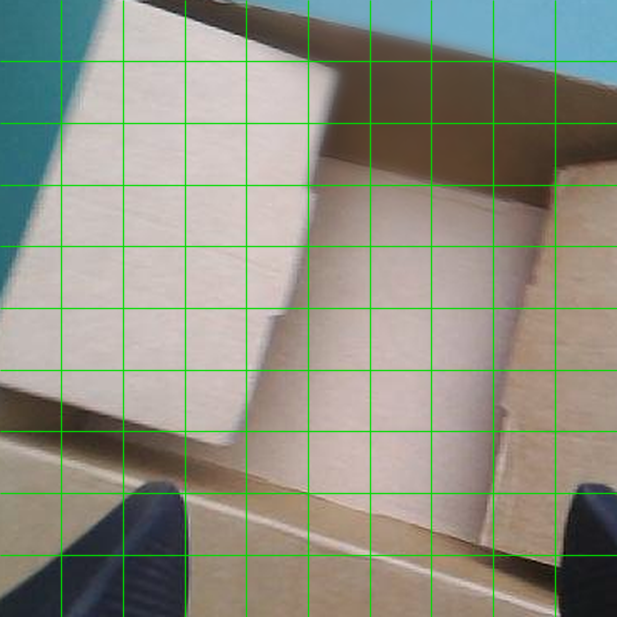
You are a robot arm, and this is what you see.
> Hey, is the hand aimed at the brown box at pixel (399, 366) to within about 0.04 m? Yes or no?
No
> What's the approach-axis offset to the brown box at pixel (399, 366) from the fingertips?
0.278 m
